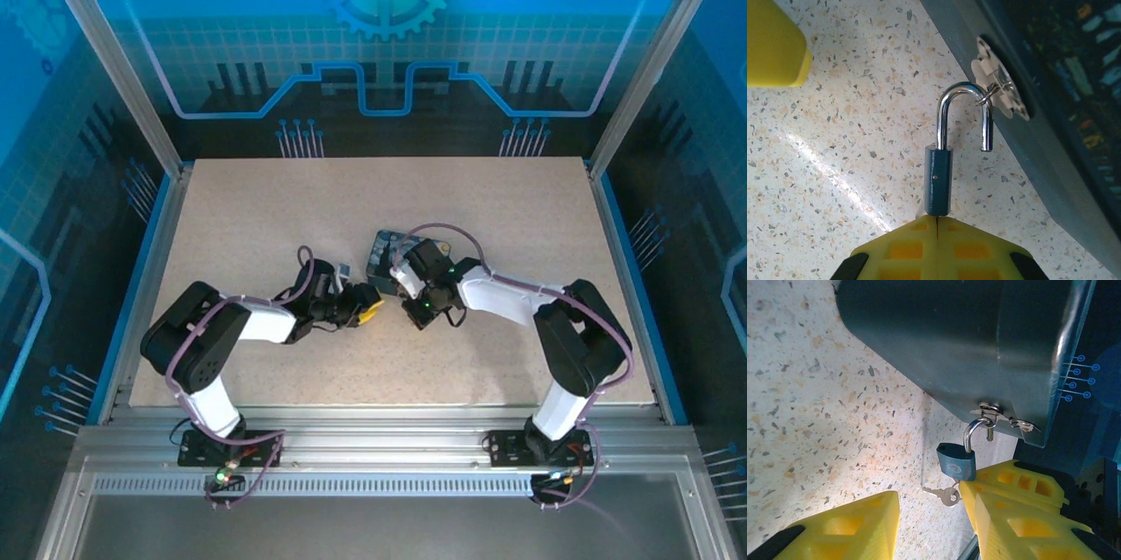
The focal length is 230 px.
Find: distance between gripper tips and the padlock at (956,461).
a) 2 in b) 3 in c) 6 in d) 9 in
Answer:
a
